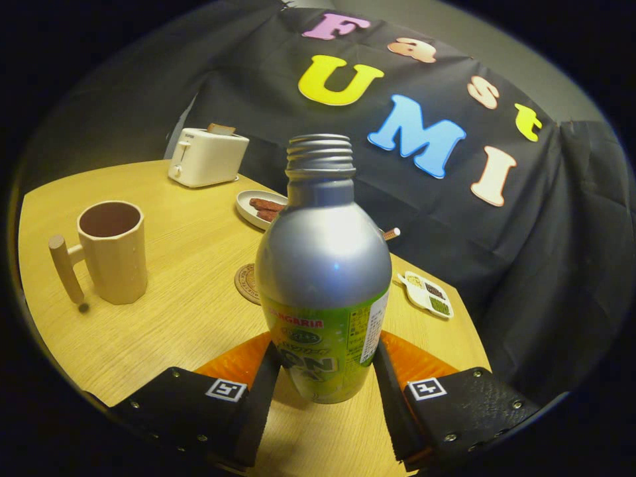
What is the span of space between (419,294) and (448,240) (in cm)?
39.7

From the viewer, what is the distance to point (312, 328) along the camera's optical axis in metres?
0.082

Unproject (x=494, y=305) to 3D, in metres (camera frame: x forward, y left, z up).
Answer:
(0.553, -0.633, -0.269)

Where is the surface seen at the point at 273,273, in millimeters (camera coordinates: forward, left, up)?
(81, 17, -15)

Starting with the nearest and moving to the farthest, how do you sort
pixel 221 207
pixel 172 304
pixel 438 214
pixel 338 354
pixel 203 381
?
pixel 203 381
pixel 338 354
pixel 172 304
pixel 221 207
pixel 438 214

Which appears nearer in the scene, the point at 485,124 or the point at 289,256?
the point at 289,256

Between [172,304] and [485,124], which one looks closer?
[172,304]

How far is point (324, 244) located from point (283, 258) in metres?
0.017

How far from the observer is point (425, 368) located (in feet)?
0.268

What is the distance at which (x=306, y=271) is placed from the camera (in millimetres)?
76

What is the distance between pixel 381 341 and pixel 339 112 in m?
0.854

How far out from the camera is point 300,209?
84 mm

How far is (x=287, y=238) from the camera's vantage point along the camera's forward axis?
0.264 ft

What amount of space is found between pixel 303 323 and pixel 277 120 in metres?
0.911

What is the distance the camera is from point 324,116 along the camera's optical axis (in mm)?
714

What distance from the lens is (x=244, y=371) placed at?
0.085m

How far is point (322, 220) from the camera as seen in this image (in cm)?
8.0

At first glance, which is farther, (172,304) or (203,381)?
(172,304)

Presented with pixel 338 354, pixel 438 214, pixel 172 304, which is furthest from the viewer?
pixel 438 214

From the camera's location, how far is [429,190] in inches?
27.39

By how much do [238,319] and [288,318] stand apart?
0.199m

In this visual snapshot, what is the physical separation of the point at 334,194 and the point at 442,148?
0.806 meters

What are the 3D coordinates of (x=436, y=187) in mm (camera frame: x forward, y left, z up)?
(685, -428, 219)
